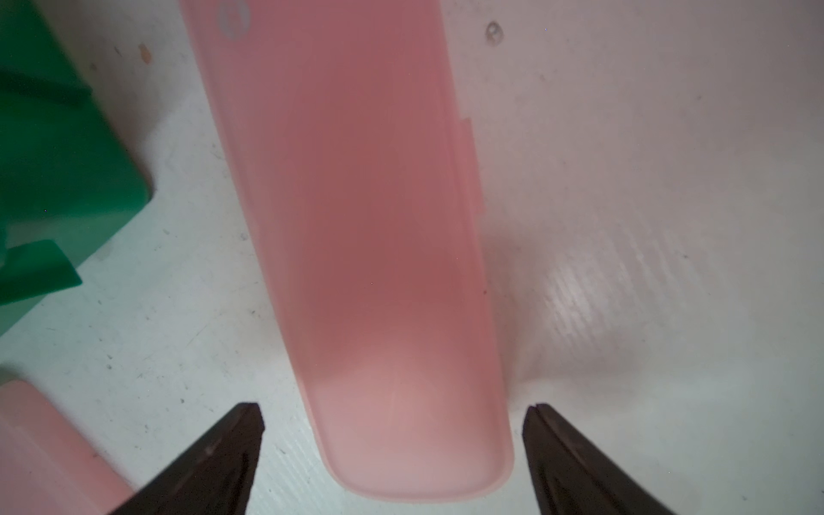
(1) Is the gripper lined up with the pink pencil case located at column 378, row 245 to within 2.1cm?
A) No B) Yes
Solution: A)
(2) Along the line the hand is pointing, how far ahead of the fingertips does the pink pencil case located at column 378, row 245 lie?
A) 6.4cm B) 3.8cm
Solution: B)
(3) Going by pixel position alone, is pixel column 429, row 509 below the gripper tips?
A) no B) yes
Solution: B)
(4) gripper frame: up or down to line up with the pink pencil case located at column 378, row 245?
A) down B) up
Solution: B)
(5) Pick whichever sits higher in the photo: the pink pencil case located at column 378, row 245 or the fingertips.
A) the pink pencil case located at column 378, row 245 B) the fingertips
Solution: A)
